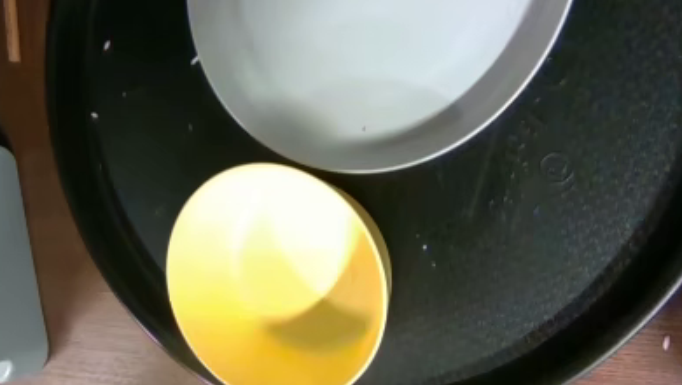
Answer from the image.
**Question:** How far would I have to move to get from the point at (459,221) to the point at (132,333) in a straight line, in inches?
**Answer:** Best guess: 9.2 inches.

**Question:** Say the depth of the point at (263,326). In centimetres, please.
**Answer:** 31.6 centimetres from the camera.

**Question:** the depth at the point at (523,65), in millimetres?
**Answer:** It's roughly 255 millimetres from the lens.

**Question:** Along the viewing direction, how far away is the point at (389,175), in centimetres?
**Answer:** That's 29.1 centimetres.

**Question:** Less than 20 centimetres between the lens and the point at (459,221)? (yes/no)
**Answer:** No.

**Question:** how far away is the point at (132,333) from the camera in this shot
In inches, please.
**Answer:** About 14.6 inches from the camera.

